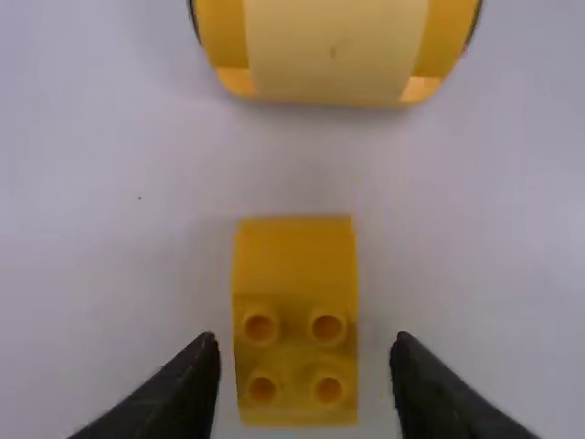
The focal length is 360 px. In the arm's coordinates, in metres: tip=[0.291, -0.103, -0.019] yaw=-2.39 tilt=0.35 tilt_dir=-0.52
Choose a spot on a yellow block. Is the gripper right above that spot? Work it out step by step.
Yellow block: at (294, 266)
Spot straight below the gripper: (302, 352)
Error right in the image ≈ -0.001 m
Error up in the image ≈ 0.025 m
Image right, in the arm's axes = (cos(yaw), sin(yaw)) = (cos(-2.39), sin(-2.39)) = (-0.731, -0.683)
Image up, in the arm's axes = (-sin(yaw), cos(yaw)) = (0.683, -0.731)
Move = error right × image right + error up × image up = -0.001 × (-0.731, -0.683) + 0.025 × (0.683, -0.731) = (0.018, -0.018) m
Target = tip + move = (0.291, -0.103) + (0.018, -0.018) = (0.309, -0.121) m
Distance to move = √(0.018² + (-0.018)²) = 0.025 m
Lined up (within 0.02 m)? 0.025 ≥ 0.02, so no
